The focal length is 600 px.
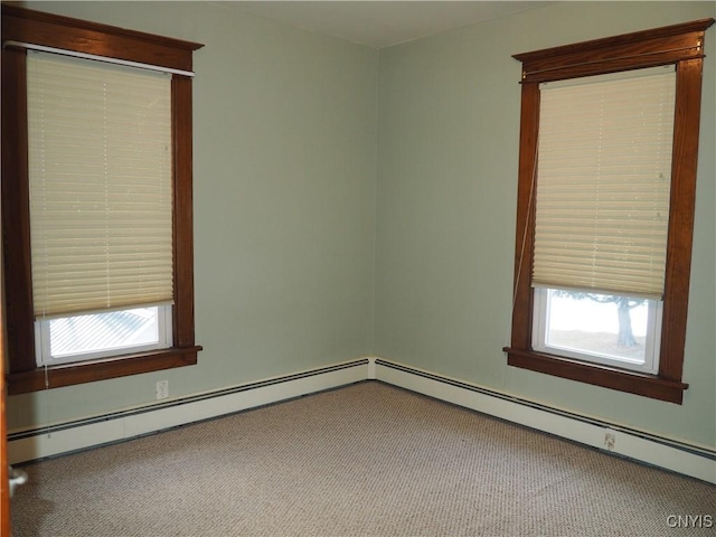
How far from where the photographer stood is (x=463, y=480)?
3.04 m

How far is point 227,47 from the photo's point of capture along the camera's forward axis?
12.1 ft

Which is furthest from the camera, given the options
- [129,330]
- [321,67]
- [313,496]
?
[321,67]

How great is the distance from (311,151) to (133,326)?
5.48 feet

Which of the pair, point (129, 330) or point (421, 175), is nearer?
point (129, 330)

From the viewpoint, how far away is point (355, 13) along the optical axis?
3.75 m

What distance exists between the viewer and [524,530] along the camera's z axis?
258cm

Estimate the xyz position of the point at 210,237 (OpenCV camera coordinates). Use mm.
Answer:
(-915, -191, 3721)

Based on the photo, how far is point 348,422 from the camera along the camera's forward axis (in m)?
3.81

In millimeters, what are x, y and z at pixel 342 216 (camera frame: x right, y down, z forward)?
(-112, -386, 4441)

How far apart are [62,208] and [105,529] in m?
1.61

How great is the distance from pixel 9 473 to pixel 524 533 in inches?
83.7

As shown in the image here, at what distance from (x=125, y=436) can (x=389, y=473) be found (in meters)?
1.54

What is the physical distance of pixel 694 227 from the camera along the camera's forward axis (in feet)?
9.91

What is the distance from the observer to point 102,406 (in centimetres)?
337

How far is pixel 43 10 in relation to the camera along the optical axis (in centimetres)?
298

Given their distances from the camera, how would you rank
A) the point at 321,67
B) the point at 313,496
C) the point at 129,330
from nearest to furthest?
the point at 313,496, the point at 129,330, the point at 321,67

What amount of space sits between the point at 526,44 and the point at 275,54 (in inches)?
62.7

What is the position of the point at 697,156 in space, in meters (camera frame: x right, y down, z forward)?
(1.70, -0.56, 2.99)

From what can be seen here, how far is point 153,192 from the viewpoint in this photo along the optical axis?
3461mm

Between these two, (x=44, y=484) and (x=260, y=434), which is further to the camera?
(x=260, y=434)

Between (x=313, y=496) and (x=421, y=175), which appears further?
(x=421, y=175)

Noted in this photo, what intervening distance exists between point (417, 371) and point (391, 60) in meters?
2.32
